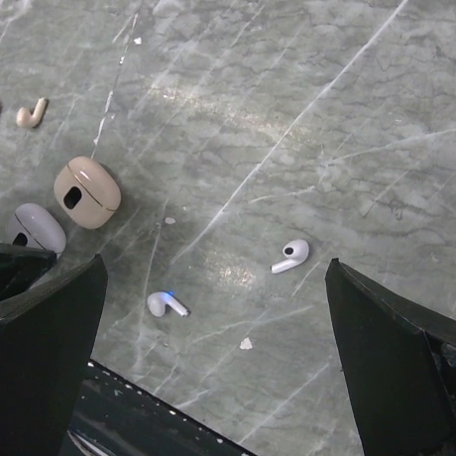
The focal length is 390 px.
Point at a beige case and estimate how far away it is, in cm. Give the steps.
Pixel: (87, 193)
Edges: (63, 168), (110, 216)
Span in the image = √((110 - 63)² + (216 - 168)²) = 67 px
Actual span ≈ 5.3 cm
Distance = focal length · actual span / span in the image = 390 · 5.3 / 67 = 30.9 cm
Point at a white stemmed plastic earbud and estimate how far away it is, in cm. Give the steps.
Pixel: (158, 301)
Edges: (147, 304), (181, 304)
Span in the image = 181 - 147 = 34 px
Actual span ≈ 2.6 cm
Distance = focal length · actual span / span in the image = 390 · 2.6 / 34 = 29.8 cm
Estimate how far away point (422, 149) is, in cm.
24.2
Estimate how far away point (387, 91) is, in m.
0.25
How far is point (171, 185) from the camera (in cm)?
29.6
